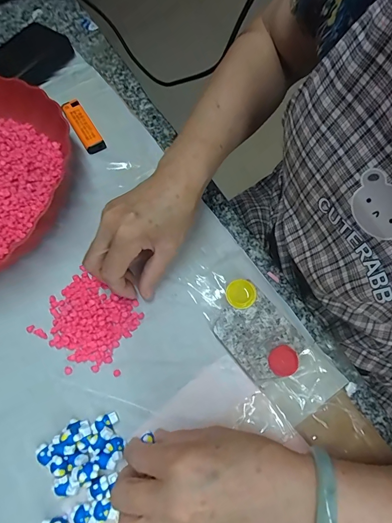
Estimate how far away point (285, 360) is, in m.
0.289
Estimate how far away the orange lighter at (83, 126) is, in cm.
39.2
